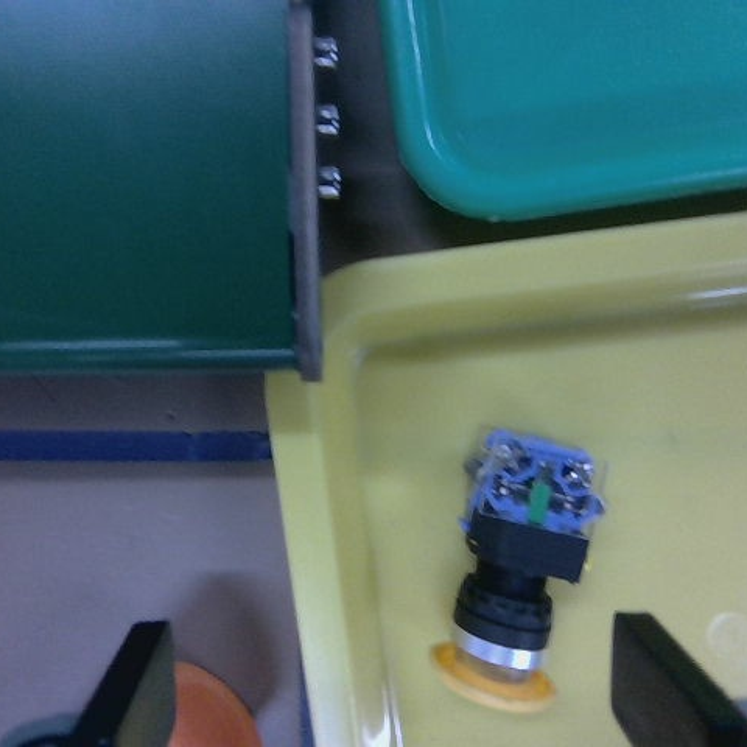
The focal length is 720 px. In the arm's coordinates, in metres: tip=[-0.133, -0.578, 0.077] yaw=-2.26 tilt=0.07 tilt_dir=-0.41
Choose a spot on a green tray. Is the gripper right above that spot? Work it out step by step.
Green tray: pixel (537, 109)
Going straight down, the gripper lands at: (376, 541)
Error right in the image ≈ 0.052 m
Error up in the image ≈ 0.135 m
Image right, in the arm's axes = (cos(yaw), sin(yaw)) = (cos(-2.26), sin(-2.26)) = (-0.636, -0.772)
Image up, in the arm's axes = (-sin(yaw), cos(yaw)) = (0.772, -0.636)
Move = error right × image right + error up × image up = 0.052 × (-0.636, -0.772) + 0.135 × (0.772, -0.636) = (0.071, -0.126) m
Target = tip + move = (-0.133, -0.578) + (0.071, -0.126) = (-0.062, -0.704) m
Distance to move = √(0.071² + (-0.126)²) = 0.145 m
Lined up (within 0.02 m)? 0.145 ≥ 0.02, so no
